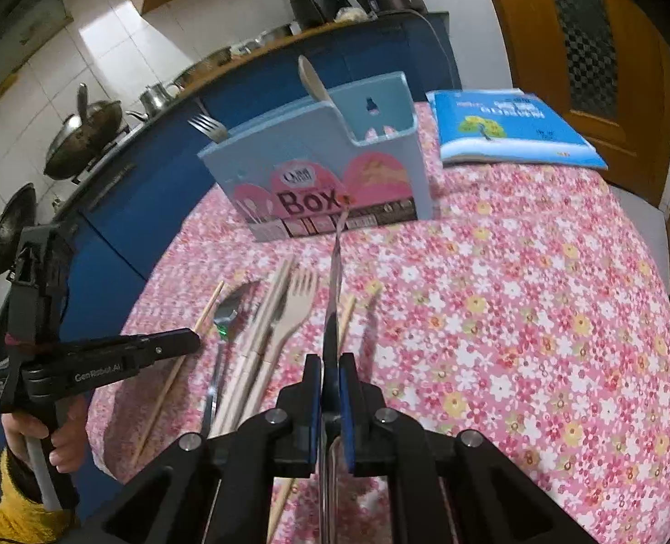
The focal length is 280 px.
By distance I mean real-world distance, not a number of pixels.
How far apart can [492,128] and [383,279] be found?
246 mm

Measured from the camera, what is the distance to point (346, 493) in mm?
109

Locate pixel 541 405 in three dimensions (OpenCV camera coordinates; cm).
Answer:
(10.5, 6.4, 10.0)

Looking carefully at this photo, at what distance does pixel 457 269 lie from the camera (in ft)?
0.572

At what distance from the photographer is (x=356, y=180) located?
0.205 meters

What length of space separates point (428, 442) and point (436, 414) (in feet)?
0.225

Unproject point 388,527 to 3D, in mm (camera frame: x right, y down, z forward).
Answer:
(27, 120, 89)

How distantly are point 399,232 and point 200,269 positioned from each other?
22.6cm

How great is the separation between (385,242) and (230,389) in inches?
6.13

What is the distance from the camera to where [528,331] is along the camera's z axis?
127 mm

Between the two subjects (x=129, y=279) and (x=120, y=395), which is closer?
(x=120, y=395)

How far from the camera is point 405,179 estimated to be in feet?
0.652

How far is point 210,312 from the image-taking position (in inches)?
9.52

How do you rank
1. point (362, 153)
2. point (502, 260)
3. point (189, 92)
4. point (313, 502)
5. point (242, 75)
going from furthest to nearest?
point (242, 75) → point (189, 92) → point (362, 153) → point (502, 260) → point (313, 502)

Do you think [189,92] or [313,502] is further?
[189,92]

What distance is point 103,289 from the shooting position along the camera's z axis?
52.3cm

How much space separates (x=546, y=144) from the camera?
21.9cm

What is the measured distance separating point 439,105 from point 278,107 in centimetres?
47.6

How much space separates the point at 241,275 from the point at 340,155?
144mm

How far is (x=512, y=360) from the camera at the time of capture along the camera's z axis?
12.2 centimetres

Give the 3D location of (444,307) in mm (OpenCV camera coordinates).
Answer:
(66, 21, 160)

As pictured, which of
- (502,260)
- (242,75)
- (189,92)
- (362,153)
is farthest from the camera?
(242,75)

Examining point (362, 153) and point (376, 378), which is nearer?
point (376, 378)
